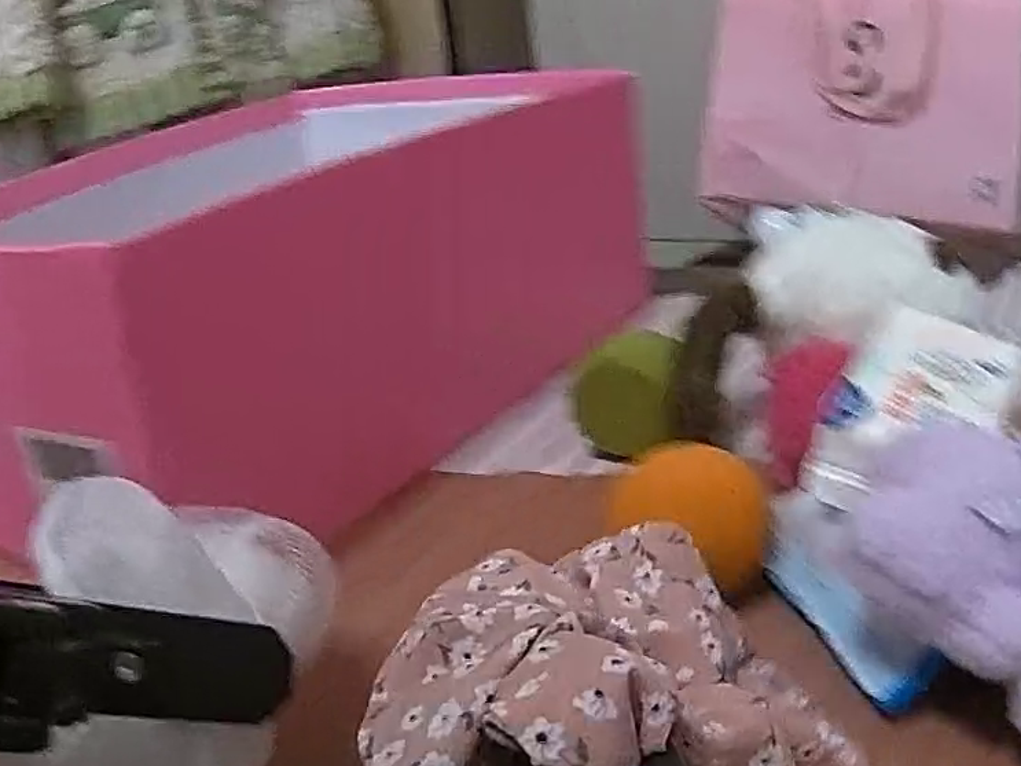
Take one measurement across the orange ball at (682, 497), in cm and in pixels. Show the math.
Physical span ≈ 3.9 cm
Endpoints: (628, 468), (764, 543)
Apparent span = √((764 - 628)² + (543 - 468)²) = 155 px
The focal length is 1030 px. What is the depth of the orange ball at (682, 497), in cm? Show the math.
Depth = focal length · physical span / apparent span = 1030 · 3.9 / 155 = 25.9 cm
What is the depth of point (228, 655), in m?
0.151
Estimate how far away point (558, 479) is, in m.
0.327
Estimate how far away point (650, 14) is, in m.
1.030
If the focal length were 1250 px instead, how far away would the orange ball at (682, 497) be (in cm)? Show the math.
Depth = focal length · physical span / apparent span = 1250 · 3.9 / 155 = 31.5 cm
